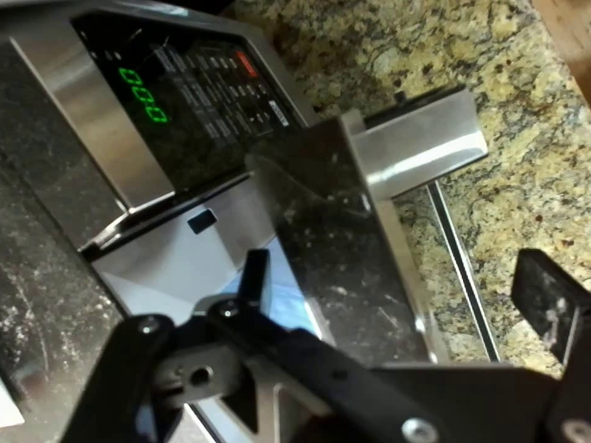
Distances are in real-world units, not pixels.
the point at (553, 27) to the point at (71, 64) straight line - 119.2cm
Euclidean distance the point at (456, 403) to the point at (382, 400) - 1.9cm
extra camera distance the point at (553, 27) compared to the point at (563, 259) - 66.1cm
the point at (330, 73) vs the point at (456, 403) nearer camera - the point at (456, 403)
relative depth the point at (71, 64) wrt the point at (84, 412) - 7.8cm
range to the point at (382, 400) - 7.6cm
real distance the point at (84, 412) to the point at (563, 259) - 40.8cm
